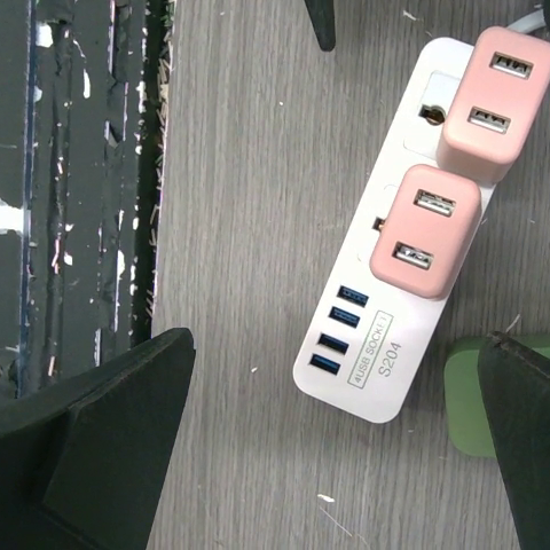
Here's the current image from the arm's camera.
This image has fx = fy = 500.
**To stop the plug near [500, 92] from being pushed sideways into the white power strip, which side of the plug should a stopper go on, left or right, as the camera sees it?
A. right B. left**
B. left

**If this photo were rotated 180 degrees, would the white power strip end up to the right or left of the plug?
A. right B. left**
A. right

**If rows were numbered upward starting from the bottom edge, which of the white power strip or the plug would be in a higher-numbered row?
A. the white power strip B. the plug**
B. the plug

